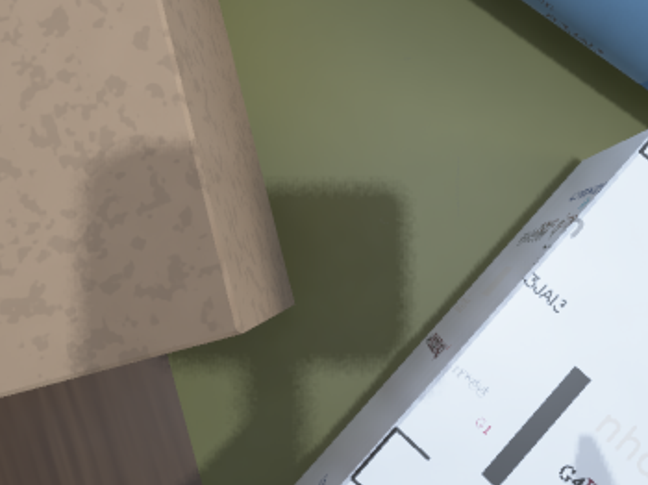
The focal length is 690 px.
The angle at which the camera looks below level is 86 deg.
